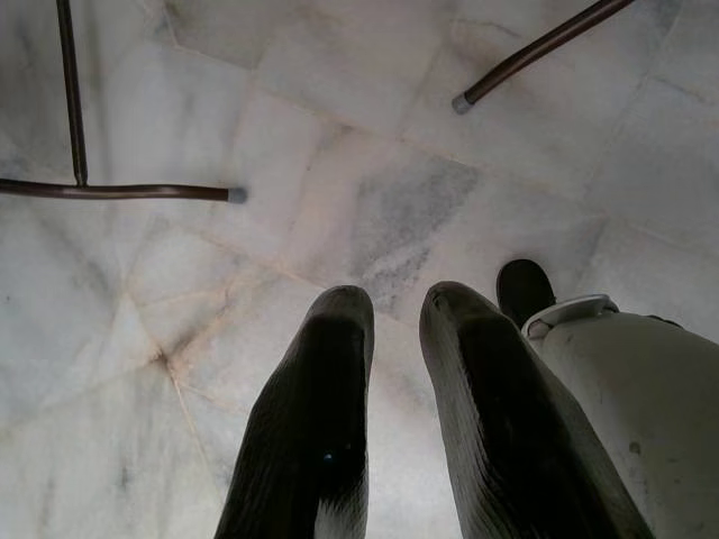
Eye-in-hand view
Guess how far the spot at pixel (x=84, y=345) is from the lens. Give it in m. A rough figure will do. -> Looks like 0.84m.
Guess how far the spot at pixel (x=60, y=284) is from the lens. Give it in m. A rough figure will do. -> Looks like 0.86m.
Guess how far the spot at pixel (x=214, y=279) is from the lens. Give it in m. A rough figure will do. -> Looks like 0.77m.
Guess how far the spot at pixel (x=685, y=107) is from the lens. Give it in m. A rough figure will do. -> Looks like 0.62m.
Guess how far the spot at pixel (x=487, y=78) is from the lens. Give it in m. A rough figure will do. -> Looks like 0.62m.
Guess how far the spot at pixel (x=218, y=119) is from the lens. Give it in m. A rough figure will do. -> Looks like 0.80m.
